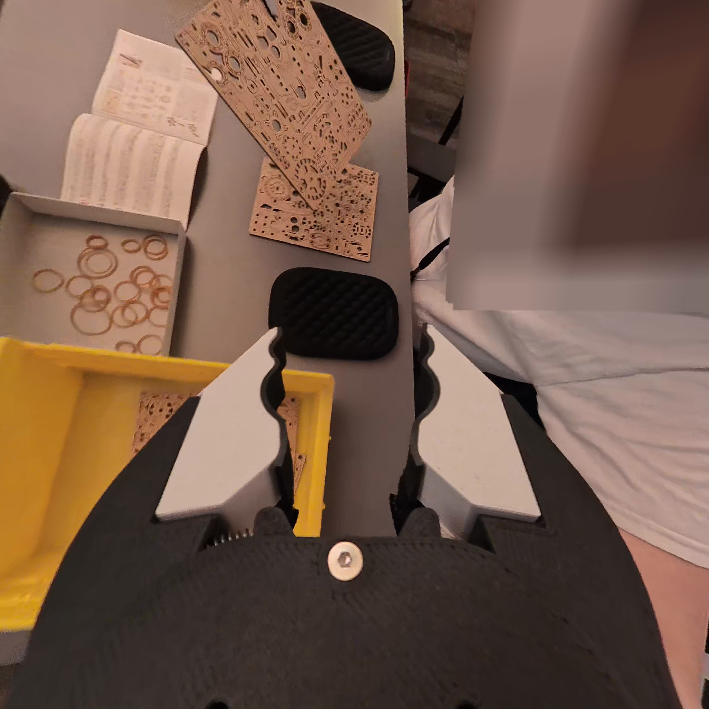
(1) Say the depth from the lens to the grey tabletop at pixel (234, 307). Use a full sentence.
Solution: The camera sees the grey tabletop at pixel (234, 307) at a depth of 0.401 m.
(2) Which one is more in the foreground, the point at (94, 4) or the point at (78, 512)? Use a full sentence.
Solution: Comparing the point at (94, 4) with the point at (78, 512), the nearer to the camera is the point at (78, 512).
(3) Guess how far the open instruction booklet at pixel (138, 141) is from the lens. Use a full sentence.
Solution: Judging by eye, the open instruction booklet at pixel (138, 141) is 0.391 m from the camera.
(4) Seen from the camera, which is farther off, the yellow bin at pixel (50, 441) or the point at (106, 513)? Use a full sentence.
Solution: Comparing how far the yellow bin at pixel (50, 441) and the point at (106, 513) are from the camera, the farther is the yellow bin at pixel (50, 441).
